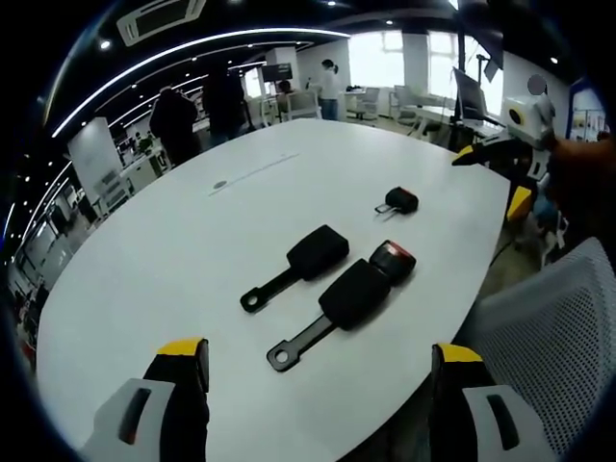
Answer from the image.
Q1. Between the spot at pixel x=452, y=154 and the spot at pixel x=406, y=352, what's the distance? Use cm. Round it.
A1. The distance is about 67 centimetres.

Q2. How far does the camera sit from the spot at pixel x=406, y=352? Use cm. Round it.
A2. 18 centimetres from the camera.

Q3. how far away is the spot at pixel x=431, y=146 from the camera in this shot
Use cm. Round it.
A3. Estimated at 57 centimetres.

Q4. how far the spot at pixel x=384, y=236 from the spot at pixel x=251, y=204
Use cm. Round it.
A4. Estimated: 26 centimetres.

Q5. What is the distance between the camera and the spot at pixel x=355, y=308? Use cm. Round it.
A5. The depth is 20 centimetres.

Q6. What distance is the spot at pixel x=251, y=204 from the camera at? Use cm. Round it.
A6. 40 centimetres, roughly.

